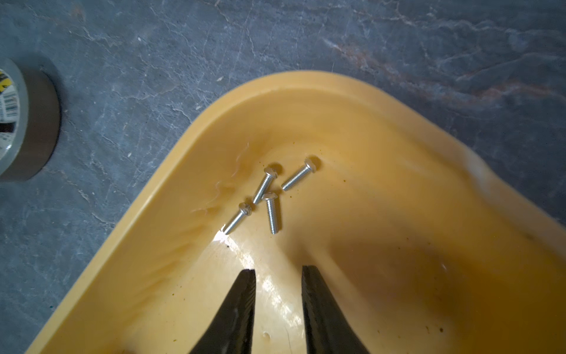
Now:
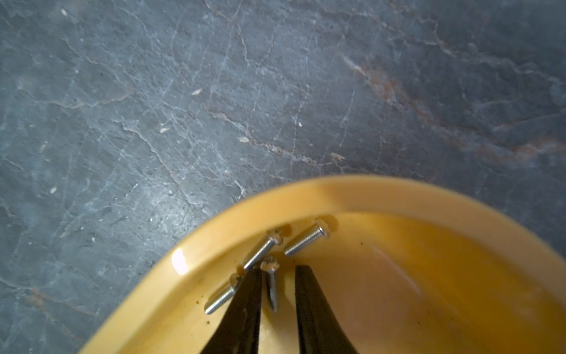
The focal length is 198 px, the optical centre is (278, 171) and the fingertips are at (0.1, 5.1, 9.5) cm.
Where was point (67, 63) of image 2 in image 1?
[140, 71]
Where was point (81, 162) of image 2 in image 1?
[147, 134]
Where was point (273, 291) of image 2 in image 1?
[272, 214]
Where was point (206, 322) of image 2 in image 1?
[226, 246]
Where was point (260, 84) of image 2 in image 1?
[263, 67]
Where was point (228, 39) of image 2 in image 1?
[240, 40]
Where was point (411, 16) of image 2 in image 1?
[376, 1]
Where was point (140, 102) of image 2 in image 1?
[183, 90]
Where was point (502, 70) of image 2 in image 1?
[460, 30]
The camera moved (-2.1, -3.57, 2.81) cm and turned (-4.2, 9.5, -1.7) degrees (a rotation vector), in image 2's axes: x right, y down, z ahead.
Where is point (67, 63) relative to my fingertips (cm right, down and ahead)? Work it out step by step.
Same point in image 1: (140, 71)
Lens distortion: small, but non-square pixels can throw off triangulation
Depth ≈ 10.2 cm
Right of the camera ≈ -10.9 cm
Down from the camera ≈ -5.2 cm
From the fingertips = (right, down, depth) − fingertips = (-10.9, -5.2, 10.2) − (0.1, 5.1, 9.5) = (-11.0, -10.3, 0.7) cm
Between the fingers? no
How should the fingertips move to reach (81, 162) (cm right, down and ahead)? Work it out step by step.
Same point in image 1: (147, 134)
Lens distortion: small
Without the rotation = (147, 134) rotated by (4.2, -9.5, 1.7) degrees = (92, 107)
Shift in y = 107 − 162 = -55 px
Pixels from centre = 107 − 171 = -64 px
Depth = (focal length × move down − pixels from centre × move ahead) / shift = (198 × (-3.57) − (-64) × 2.81) / (-55) = (-706.86 − (-179.84)) / (-55) = -527.02 / (-55) = 9.6 cm
Right of the camera = (x − centre x) × depth / focal length = (81 − 278) × 9.6 / 198 = -9.6 cm
Down from the camera = (y − centre y) × depth / focal length = (162 − 171) × 9.6 / 198 = -0.4 cm
From the fingertips = (right, down, depth) − fingertips = (-9.6, -0.4, 9.6) − (0.1, 5.1, 9.5) = (-9.7, -5.5, 0.1) cm
Between the fingers? no
